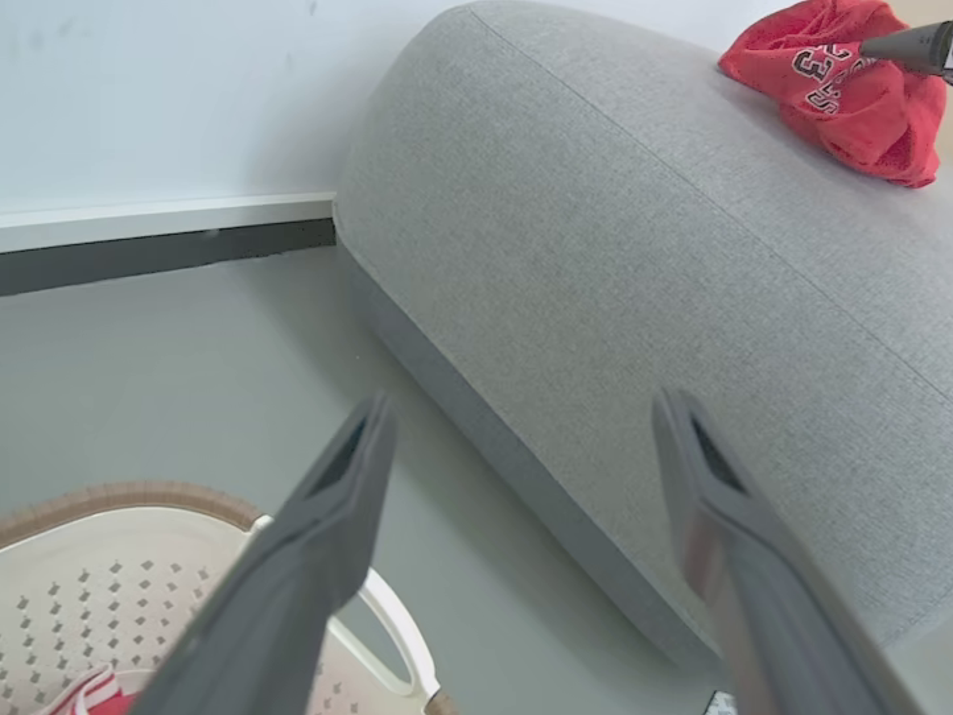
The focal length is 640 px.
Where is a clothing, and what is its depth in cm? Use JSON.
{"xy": [865, 108], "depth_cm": 43.6}
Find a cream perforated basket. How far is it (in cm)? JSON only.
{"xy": [61, 592], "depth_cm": 28.2}
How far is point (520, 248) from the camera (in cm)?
45.0
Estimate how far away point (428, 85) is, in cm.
48.1
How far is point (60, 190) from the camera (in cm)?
46.7
